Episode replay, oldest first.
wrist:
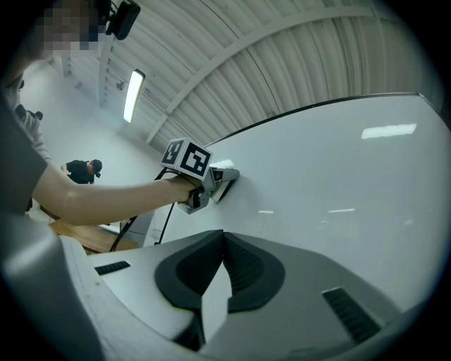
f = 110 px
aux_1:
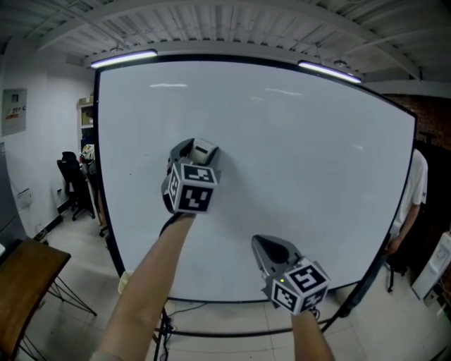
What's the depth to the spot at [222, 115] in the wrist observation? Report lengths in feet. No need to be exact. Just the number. 5
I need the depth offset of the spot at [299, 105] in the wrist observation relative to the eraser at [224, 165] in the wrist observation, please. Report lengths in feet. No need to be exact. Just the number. 2
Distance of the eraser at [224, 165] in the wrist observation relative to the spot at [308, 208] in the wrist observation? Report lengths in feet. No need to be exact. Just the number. 1
